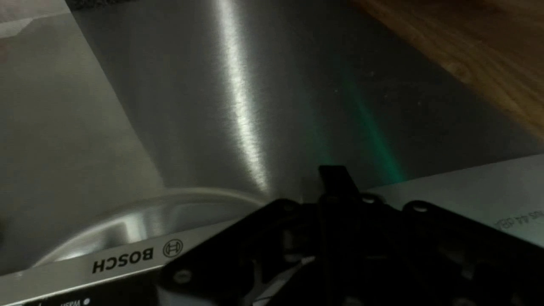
(1) Could you estimate how far the BOSCH lettering located at (123, 260) is from the camera? Roughly is fine.
Solution: That's 7 inches.
(2) From where this photo was taken, how far away is the surface at (283, 53)? Roughly is fine.
Solution: Around 16 inches.
(3) Find the distance between the surface at (118, 127) and the camera. Roughly is fine.
Solution: The camera is 12 inches from the surface at (118, 127).
(4) Work out how far the surface at (342, 131) is from the camera's viewpoint. Roughly is fine.
Solution: I'd say 11 inches.
(5) distance from camera to the surface at (319, 97)? Roughly is fine.
Solution: Around 12 inches.
(6) If I'm looking through this camera, how far away is the surface at (508, 225)? Roughly is fine.
Solution: Its depth is about 7 inches.
(7) What depth does the camera see the surface at (193, 111) at? Roughly is fine.
Solution: The surface at (193, 111) sits about 12 inches away.
